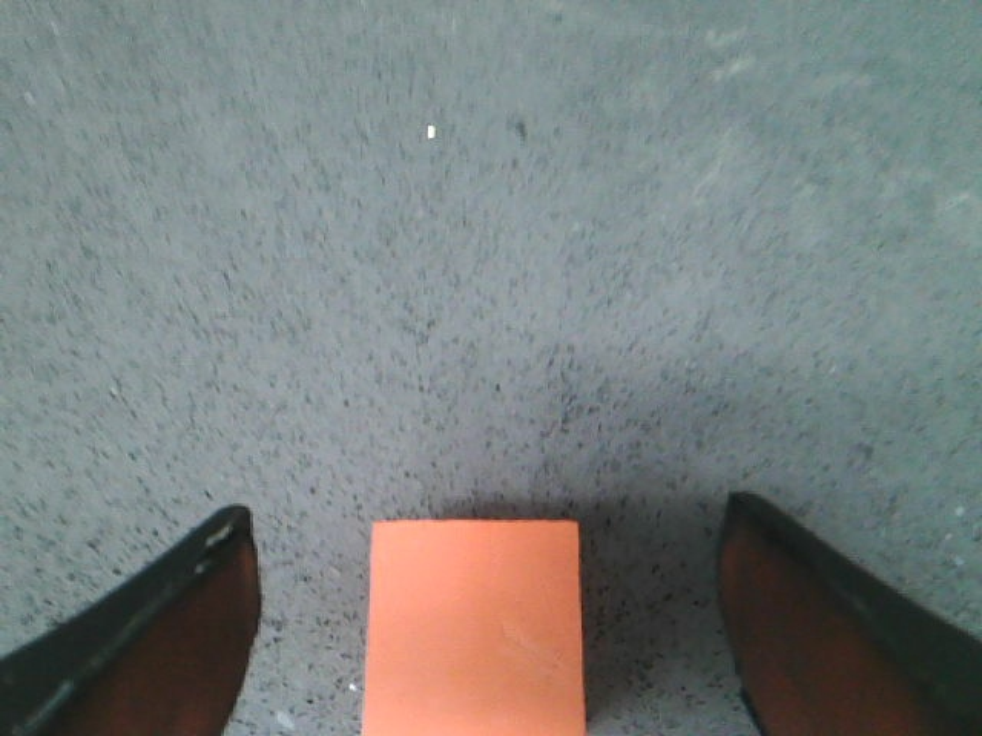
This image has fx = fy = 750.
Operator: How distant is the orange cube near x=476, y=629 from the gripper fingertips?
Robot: ~0.098 meters.
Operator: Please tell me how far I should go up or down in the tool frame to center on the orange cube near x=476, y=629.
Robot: Down: 0.071 meters.
